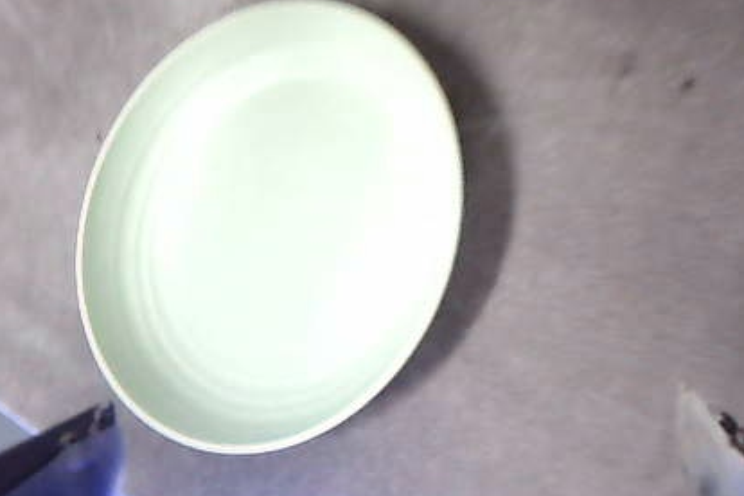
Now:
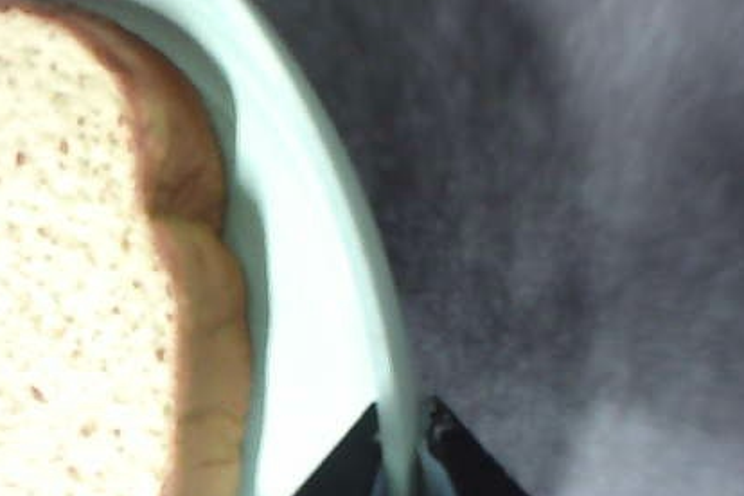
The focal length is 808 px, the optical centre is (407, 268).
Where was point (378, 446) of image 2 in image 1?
on the gripper
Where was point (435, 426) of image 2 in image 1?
on the gripper
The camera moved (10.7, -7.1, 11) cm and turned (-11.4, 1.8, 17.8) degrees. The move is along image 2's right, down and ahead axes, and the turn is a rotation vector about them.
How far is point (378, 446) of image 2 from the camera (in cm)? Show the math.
In image 1: it moves with the camera, so can't triangulate
Depth by eye ~ 11.3 cm
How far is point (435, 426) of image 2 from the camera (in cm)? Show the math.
In image 1: it moves with the camera, so can't triangulate
Depth by eye ~ 12.0 cm
